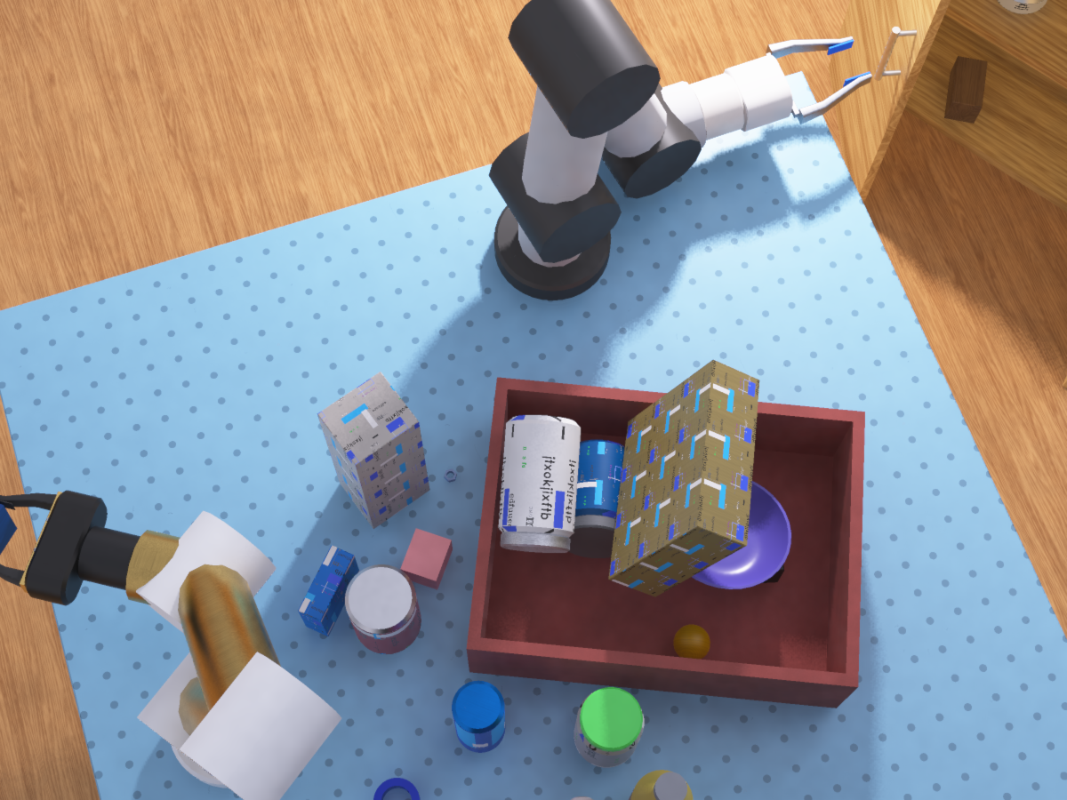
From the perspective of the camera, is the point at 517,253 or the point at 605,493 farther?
the point at 517,253

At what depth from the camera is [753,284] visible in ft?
6.38

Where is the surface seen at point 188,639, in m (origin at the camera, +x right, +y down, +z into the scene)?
(-0.322, 0.224, 1.524)

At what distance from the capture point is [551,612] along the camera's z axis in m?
1.80

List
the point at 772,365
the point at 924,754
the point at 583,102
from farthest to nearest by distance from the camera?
the point at 772,365 > the point at 924,754 > the point at 583,102

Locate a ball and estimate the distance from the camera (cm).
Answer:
(692, 642), 174.7 cm

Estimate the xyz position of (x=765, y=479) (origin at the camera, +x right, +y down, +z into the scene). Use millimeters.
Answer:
(264, 91, 1855)

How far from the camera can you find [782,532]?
1.75 metres

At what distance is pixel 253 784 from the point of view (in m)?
1.35

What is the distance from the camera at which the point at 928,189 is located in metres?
2.72

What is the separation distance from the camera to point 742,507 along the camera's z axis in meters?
1.59

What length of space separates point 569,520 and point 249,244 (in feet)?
1.83

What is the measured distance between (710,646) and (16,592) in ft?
3.88

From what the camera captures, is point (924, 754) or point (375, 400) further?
point (924, 754)

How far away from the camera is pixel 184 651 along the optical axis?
1.78m

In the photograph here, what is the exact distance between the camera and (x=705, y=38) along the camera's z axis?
2.82 metres

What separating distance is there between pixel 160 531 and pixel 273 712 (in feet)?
1.70

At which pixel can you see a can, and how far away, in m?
[383, 609], 1.687 m

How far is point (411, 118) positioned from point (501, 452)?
112.9cm
